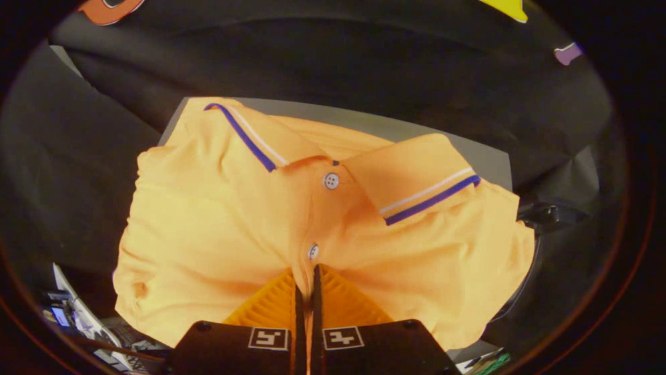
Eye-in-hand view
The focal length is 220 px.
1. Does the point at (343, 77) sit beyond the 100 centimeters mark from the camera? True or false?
False.
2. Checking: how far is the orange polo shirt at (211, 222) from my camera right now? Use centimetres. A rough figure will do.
About 14 centimeters from the camera.
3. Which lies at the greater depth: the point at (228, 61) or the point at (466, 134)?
The point at (466, 134), by depth.
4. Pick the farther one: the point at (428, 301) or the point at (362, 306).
The point at (428, 301).
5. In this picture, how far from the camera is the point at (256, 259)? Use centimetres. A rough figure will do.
Around 14 centimeters.
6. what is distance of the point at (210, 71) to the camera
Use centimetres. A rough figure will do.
Roughly 47 centimeters.
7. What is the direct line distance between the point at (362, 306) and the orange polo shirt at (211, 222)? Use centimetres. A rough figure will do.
Looks like 12 centimeters.
